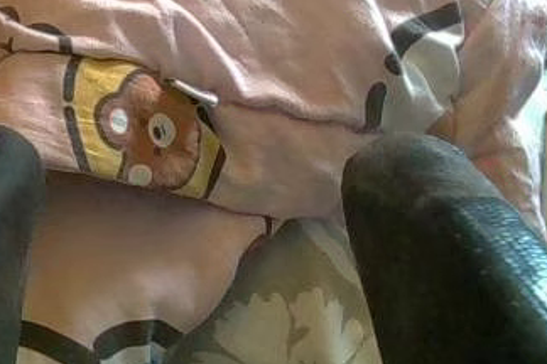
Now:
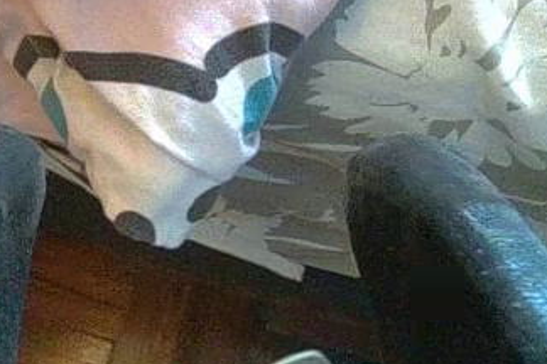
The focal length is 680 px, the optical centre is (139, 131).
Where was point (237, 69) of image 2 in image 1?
[120, 354]
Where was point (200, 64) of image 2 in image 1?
[89, 345]
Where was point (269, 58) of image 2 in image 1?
[150, 347]
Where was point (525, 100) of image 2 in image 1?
out of view
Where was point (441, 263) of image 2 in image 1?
on the gripper
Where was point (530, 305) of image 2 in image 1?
on the gripper
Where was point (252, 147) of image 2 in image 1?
out of view
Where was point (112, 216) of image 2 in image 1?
out of view
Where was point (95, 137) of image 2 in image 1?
out of view
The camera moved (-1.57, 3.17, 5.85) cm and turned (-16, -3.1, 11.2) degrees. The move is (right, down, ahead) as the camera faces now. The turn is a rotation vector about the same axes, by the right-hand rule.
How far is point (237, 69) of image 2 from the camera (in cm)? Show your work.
Match in image 1: (120, 354)
Lens distortion: small
With the camera's turn undone = (120, 354) rotated by (16, 3.1, -11.2) degrees = (180, 154)
Disparity in y = 154 - 69 = 85 px
Pixels from centre = 154 - 131 = 23 px
Depth = (focal length * move down - pixels from centre * move ahead) / disparity = (680 * 3.17 - 23 * 5.85) / 85 = (2155.6 - 134.55) / 85 = 2021.05 / 85 = 23.8 cm
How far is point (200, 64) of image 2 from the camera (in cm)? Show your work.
Match in image 1: (89, 345)
Lens distortion: small
With the camera's turn undone = (89, 345) rotated by (16, 3.1, -11.2) degrees = (150, 151)
Disparity in y = 151 - 64 = 87 px
Pixels from centre = 151 - 131 = 20 px
Depth = (focal length * move down - pixels from centre * move ahead) / disparity = (680 * 3.17 - 20 * 5.85) / 87 = (2155.6 - 117) / 87 = 2038.6 / 87 = 23.4 cm
